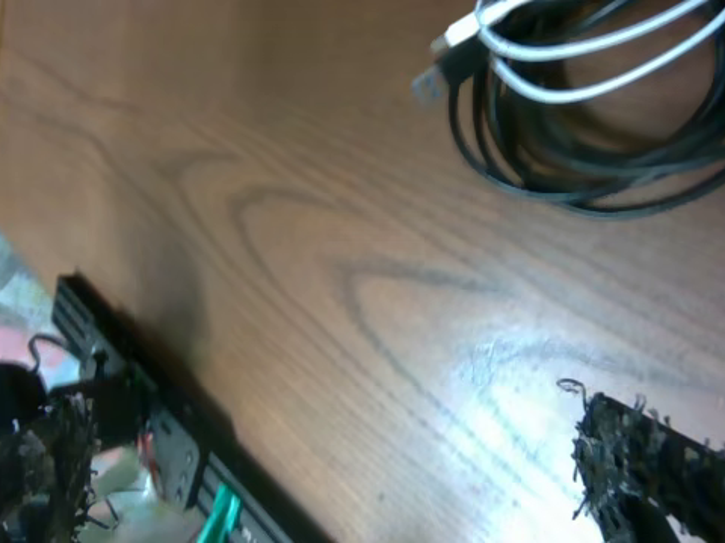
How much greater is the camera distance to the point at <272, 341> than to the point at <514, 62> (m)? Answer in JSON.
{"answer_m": 0.131}
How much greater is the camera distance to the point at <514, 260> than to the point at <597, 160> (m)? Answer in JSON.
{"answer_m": 0.035}
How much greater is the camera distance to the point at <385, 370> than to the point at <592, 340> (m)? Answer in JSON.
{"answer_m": 0.065}
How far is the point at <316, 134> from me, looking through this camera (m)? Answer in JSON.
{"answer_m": 0.310}
